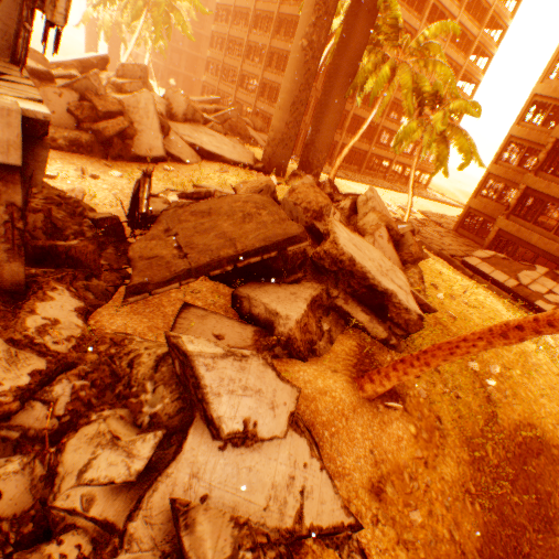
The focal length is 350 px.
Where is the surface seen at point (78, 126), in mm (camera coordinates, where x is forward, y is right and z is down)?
(14971, -7854, -5991)

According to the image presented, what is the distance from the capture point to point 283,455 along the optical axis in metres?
4.50

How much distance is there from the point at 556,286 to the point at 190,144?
71.8ft

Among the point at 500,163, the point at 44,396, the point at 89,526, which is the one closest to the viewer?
the point at 89,526

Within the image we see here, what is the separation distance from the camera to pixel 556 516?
29.0 ft

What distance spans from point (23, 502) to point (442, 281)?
15336 mm

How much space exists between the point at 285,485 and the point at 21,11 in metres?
8.92

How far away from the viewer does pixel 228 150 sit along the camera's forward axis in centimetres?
2106

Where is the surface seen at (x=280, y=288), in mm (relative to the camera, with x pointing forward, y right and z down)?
(8027, 54, 225)

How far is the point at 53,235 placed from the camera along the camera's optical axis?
7875 millimetres

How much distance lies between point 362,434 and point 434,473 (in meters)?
2.06

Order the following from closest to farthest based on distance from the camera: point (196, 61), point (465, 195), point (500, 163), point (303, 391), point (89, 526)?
1. point (89, 526)
2. point (303, 391)
3. point (500, 163)
4. point (196, 61)
5. point (465, 195)

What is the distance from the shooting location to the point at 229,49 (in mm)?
47140

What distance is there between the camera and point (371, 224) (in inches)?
526

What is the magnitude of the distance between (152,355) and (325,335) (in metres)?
3.79

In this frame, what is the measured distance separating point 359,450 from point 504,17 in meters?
55.2

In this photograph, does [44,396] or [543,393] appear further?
[543,393]

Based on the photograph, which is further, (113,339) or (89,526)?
(113,339)

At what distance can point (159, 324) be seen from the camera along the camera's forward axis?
684 centimetres

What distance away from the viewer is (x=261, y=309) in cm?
730

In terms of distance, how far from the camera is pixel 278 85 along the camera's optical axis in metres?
38.9

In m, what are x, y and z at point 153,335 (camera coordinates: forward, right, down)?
(6.49, -2.24, 1.04)

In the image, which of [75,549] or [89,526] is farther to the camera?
[89,526]
